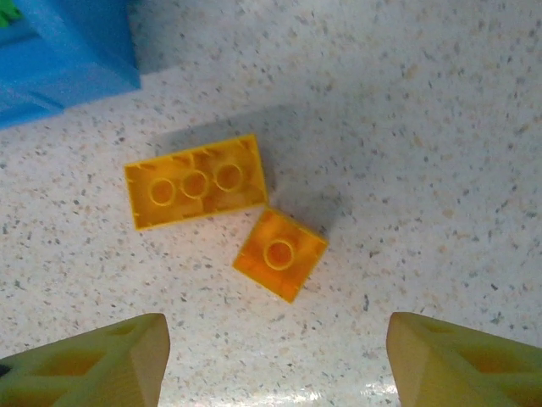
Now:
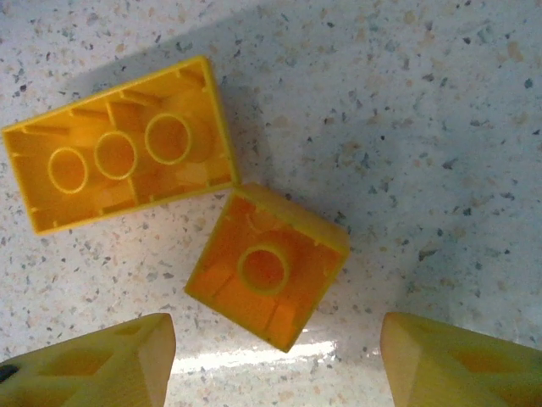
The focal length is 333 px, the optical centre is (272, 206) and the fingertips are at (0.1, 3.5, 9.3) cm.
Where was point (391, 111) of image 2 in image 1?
[354, 169]
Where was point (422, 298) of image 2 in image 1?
[371, 281]
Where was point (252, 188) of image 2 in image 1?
[273, 208]
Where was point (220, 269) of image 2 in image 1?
[252, 254]
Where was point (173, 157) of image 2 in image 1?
[230, 187]
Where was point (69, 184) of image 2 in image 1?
[161, 200]
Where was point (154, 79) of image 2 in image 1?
[223, 143]
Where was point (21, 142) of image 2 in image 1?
[135, 173]
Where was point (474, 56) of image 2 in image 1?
[398, 142]
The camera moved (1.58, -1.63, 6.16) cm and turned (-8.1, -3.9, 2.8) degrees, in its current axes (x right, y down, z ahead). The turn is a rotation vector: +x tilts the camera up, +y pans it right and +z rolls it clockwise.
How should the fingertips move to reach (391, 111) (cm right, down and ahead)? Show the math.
Same point in image 1: (354, 169)
Lens distortion: small
Corrected for the turn = (354, 169) rotated by (8.1, 3.9, -2.8) degrees = (378, 114)
Shift in x = 378 - 391 = -13 px
Pixels from centre = 378 - 272 = 106 px
Depth = (focal length * move right - pixels from centre * move ahead) / shift = (333 * 1.58 - 106 * 6.16) / (-13) = (526.14 - 652.96) / (-13) = -126.82 / (-13) = 9.8 cm
Right of the camera = (x - centre x) * depth / focal length = (391 - 272) * 9.8 / 333 = 3.5 cm
Down from the camera = (y - centre y) * depth / focal length = (111 - 206) * 9.8 / 333 = -2.8 cm
From the fingertips = (right, down, depth) - fingertips = (3.5, -2.8, 9.8) - (0.1, 3.5, 9.3) = (3.4, -6.3, 0.5) cm
If I closed now, would that point be between the fingertips? no
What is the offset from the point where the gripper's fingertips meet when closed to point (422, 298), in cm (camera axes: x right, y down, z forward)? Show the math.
Same point in image 1: (371, 281)
Lens distortion: small
Corrected for the turn = (371, 281) rotated by (8.1, 3.9, -2.8) degrees = (396, 228)
Shift in y = 228 - 298 = -70 px
Pixels from centre = 228 - 206 = 22 px
Depth = (focal length * move down - pixels from centre * move ahead) / shift = (333 * (-1.63) - 22 * 6.16) / (-70) = (-542.79 - 135.52) / (-70) = -678.31 / (-70) = 9.7 cm
Right of the camera = (x - centre x) * depth / focal length = (422 - 272) * 9.7 / 333 = 4.4 cm
Down from the camera = (y - centre y) * depth / focal length = (298 - 206) * 9.7 / 333 = 2.7 cm
From the fingertips = (right, down, depth) - fingertips = (4.4, 2.7, 9.7) - (0.1, 3.5, 9.3) = (4.3, -0.8, 0.4) cm
If I closed now, would that point be between the fingertips? maybe
